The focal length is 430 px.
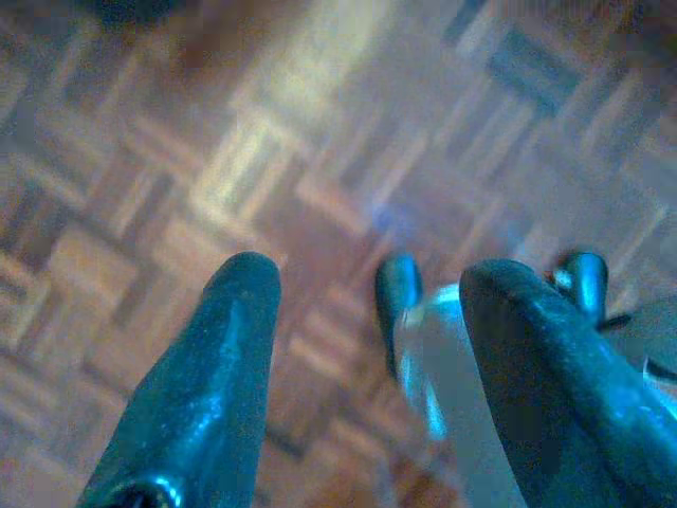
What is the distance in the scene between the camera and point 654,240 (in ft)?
2.19

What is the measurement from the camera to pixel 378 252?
2.192 feet

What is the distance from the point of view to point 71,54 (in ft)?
2.13

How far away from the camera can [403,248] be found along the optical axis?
66.8cm

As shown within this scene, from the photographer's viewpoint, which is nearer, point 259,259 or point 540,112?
point 259,259

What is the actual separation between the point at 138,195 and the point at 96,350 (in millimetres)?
262

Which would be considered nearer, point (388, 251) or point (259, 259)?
point (259, 259)

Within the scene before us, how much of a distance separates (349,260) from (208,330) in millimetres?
605

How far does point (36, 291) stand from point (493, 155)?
75.1 cm

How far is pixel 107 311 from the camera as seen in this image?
683mm

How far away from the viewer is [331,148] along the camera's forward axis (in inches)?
25.78

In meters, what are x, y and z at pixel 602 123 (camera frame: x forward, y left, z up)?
(0.649, -0.398, 0.195)

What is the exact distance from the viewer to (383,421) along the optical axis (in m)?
0.70

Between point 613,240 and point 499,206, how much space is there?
0.19 metres

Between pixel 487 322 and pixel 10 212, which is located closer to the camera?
pixel 487 322

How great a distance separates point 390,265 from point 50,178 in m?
0.55

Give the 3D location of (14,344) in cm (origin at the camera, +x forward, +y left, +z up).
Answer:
(69.0, 53.0, -15.1)

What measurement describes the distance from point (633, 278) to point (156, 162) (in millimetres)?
770

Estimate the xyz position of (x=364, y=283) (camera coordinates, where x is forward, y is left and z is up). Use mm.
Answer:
(673, -36, -50)

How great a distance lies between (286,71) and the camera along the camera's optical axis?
0.64 metres

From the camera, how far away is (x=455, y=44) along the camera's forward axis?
2.090ft
